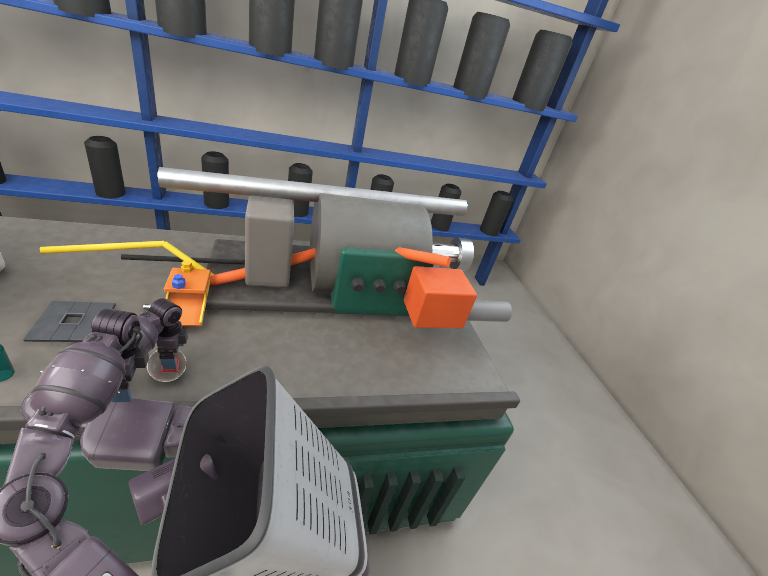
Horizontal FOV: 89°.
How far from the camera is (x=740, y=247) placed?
2246 millimetres

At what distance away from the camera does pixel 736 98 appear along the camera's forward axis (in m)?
2.304

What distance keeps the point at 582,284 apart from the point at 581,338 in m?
0.467

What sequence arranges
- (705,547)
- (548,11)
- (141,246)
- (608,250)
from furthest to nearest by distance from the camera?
(608,250)
(548,11)
(705,547)
(141,246)

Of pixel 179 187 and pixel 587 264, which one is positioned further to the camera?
pixel 587 264

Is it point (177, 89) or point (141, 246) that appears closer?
point (141, 246)

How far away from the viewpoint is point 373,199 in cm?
167.5

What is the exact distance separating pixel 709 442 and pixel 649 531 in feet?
2.199

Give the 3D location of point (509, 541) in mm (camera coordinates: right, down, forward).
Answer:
(638, 1289, 1973)

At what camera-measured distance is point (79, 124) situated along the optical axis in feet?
9.585

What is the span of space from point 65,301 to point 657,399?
3.373 metres

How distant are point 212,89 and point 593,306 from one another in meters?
3.494

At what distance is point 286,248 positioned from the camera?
155.2 cm

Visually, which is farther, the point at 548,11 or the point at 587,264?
the point at 587,264

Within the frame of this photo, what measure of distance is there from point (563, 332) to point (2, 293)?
3.734m

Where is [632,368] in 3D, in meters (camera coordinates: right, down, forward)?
(1.838, 0.595, 2.871)

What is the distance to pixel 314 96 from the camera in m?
3.122

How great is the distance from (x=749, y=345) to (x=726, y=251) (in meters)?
0.557

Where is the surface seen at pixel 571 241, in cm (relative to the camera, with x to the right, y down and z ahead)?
(170.0, -42.2, 352.0)

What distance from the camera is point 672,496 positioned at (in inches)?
94.27

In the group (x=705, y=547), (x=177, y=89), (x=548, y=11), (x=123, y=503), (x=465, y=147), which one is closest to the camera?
(x=123, y=503)

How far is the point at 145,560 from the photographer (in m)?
1.578

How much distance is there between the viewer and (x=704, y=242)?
2.435 meters
